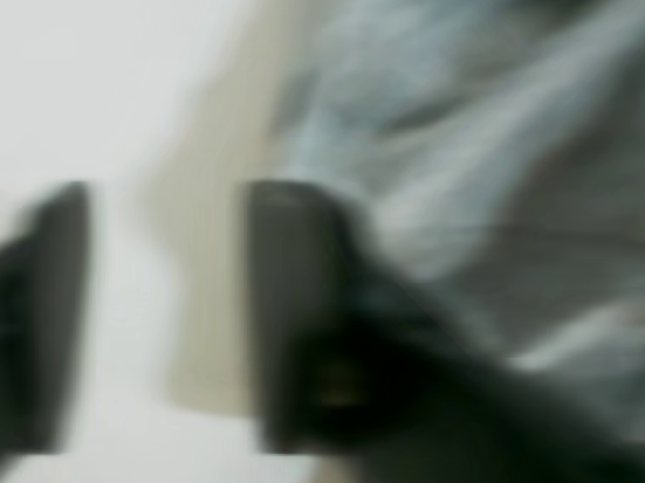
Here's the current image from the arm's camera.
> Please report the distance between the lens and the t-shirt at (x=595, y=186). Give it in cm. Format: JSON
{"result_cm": 18.0}
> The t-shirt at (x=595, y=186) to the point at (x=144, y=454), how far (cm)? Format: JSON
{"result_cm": 16.1}
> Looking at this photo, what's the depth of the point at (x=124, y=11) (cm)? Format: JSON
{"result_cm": 19.4}
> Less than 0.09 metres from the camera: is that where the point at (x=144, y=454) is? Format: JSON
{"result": false}
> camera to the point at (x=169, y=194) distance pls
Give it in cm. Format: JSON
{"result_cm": 20.0}
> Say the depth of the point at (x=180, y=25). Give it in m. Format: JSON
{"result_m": 0.192}
